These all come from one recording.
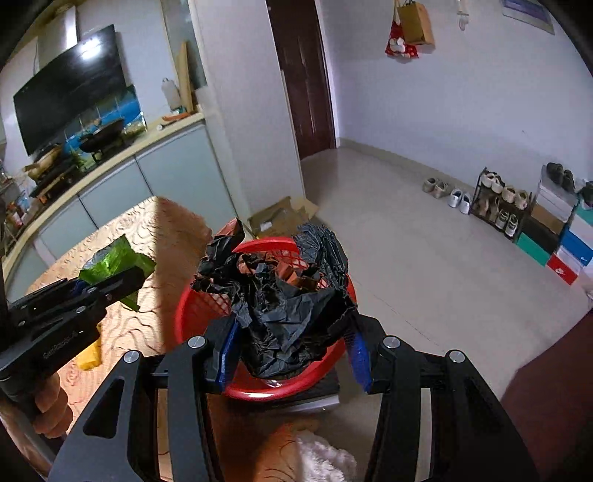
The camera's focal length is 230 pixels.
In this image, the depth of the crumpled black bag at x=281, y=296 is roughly ten centimetres.
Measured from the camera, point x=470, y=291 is eighty-three centimetres away.
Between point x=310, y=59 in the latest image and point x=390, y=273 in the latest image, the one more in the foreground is point x=390, y=273 in the latest image.
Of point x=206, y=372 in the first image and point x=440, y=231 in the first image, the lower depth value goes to point x=206, y=372 in the first image.
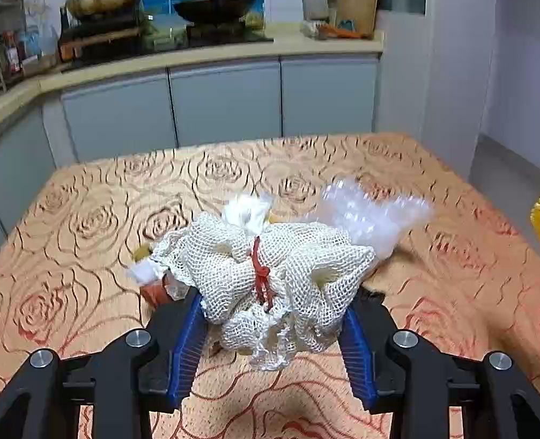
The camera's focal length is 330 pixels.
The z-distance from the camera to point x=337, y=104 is one hundred twelve centimetres.
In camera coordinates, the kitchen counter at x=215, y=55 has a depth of ninety-one centimetres.
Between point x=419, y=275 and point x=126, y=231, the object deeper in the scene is point x=126, y=231.
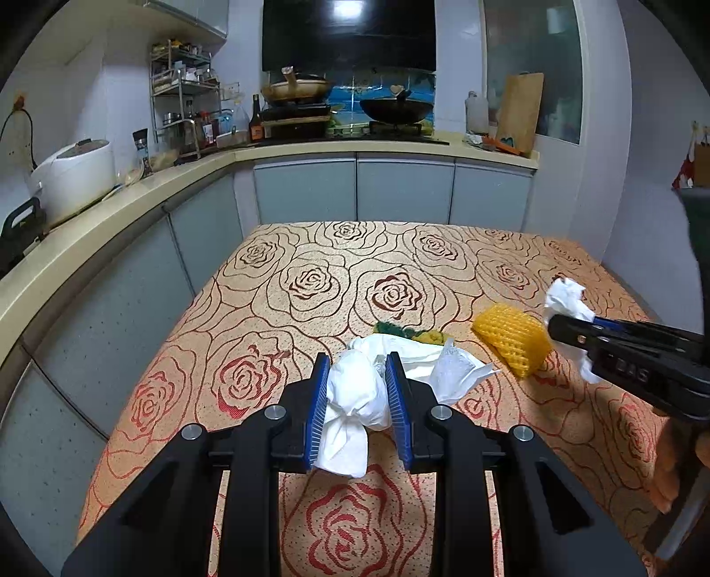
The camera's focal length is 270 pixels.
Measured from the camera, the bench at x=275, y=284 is thirty-one centimetres away.
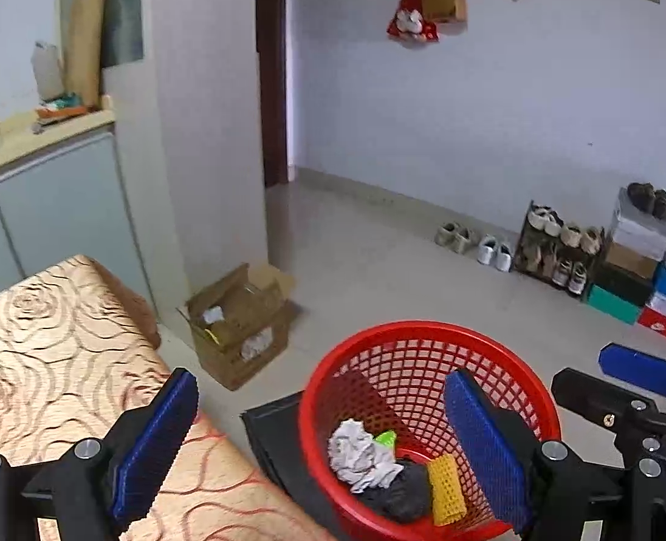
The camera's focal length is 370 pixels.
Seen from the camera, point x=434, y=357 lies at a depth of thirty-four centimetres.
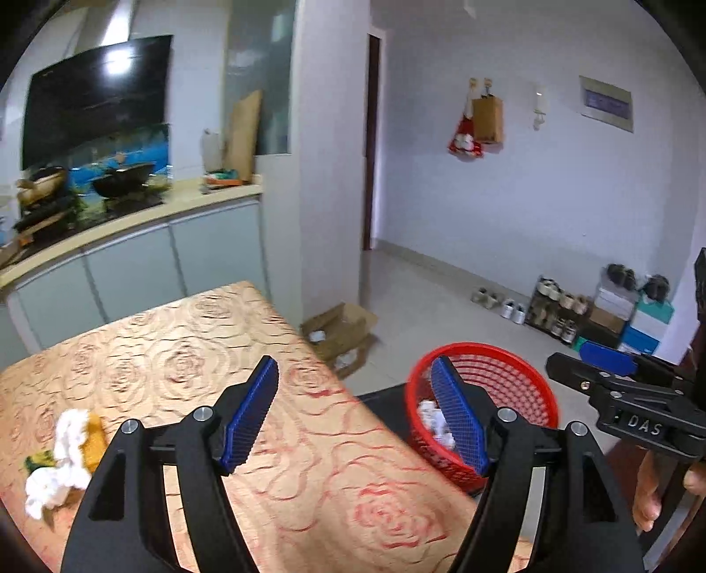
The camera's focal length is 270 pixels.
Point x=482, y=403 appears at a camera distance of eight centimetres.
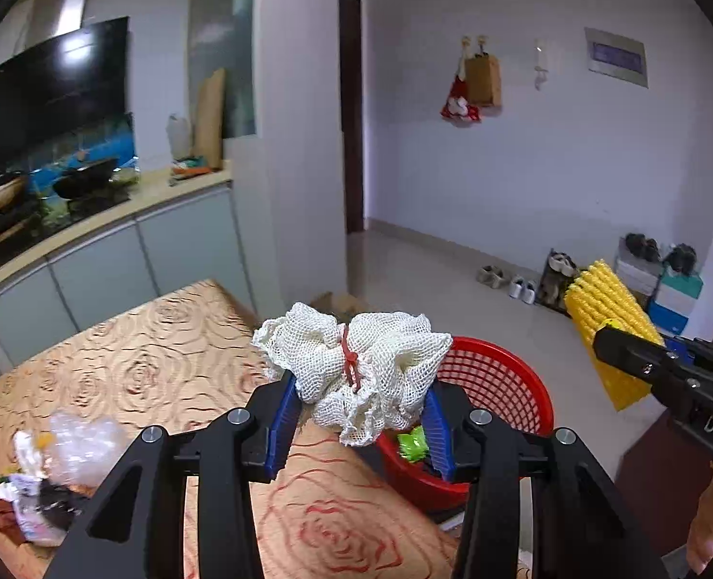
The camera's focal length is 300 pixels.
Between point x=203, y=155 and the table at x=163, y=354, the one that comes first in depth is the table at x=163, y=354.
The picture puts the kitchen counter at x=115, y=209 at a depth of sixty-nine centimetres.
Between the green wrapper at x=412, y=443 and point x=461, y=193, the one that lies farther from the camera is point x=461, y=193.
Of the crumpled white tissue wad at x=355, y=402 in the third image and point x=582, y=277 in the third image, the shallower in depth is the crumpled white tissue wad at x=355, y=402 in the third image.
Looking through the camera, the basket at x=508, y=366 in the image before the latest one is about thirty-four centimetres away.
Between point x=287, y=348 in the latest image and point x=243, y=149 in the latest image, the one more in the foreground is point x=287, y=348 in the latest image.
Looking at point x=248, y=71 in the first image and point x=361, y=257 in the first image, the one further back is point x=361, y=257 in the first image.
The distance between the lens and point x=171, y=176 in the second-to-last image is one hundred eleven centimetres.
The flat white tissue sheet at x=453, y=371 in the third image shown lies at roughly eleven centimetres from the camera.
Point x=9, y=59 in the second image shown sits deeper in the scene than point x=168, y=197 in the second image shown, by forty-four centimetres.
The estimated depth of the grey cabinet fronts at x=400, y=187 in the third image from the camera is ninety-one centimetres.
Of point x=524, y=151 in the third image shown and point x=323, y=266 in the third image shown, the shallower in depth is point x=323, y=266 in the third image shown.
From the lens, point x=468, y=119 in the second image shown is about ninety-eight centimetres away.
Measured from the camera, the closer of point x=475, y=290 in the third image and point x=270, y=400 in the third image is point x=270, y=400 in the third image.
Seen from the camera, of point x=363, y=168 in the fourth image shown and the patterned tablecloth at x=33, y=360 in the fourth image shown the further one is point x=363, y=168 in the fourth image shown.
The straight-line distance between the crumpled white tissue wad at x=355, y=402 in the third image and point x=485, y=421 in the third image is thirteen centimetres.
